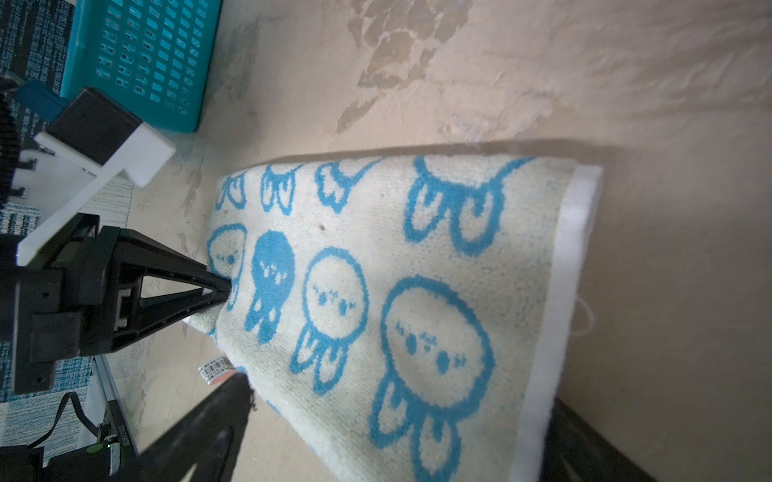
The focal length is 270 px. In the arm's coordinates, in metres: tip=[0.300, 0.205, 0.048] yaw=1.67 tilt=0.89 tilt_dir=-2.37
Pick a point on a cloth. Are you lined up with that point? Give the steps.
Cloth: pixel (392, 320)
Going straight down, the gripper lands at: (410, 377)
Error right in the image ≈ -0.008 m
Error up in the image ≈ 0.021 m
Image right, in the arm's axes = (cos(yaw), sin(yaw)) = (cos(1.67), sin(1.67)) = (-0.099, 0.995)
Image up, in the arm's axes = (-sin(yaw), cos(yaw)) = (-0.995, -0.099)
Move = error right · image right + error up · image up = -0.008 · (-0.099, 0.995) + 0.021 · (-0.995, -0.099) = (-0.020, -0.010) m
Goal = tip + move = (0.300, 0.205) + (-0.020, -0.010) = (0.280, 0.195) m
Length of the move = √((-0.020)² + (-0.010)²) = 0.022 m
Lined up (within 0.02 m)? 0.022 ≥ 0.02, so no
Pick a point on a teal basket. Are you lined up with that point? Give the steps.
Teal basket: pixel (140, 44)
Going straight down, the gripper lands at: (410, 377)
Error right in the image ≈ -0.263 m
Error up in the image ≈ 0.259 m
Image right, in the arm's axes = (cos(yaw), sin(yaw)) = (cos(1.67), sin(1.67)) = (-0.099, 0.995)
Image up, in the arm's axes = (-sin(yaw), cos(yaw)) = (-0.995, -0.099)
Move = error right · image right + error up · image up = -0.263 · (-0.099, 0.995) + 0.259 · (-0.995, -0.099) = (-0.232, -0.287) m
Goal = tip + move = (0.300, 0.205) + (-0.232, -0.287) = (0.068, -0.082) m
Length of the move = √((-0.232)² + (-0.287)²) = 0.369 m
Lined up (within 0.02 m)? 0.369 ≥ 0.02, so no
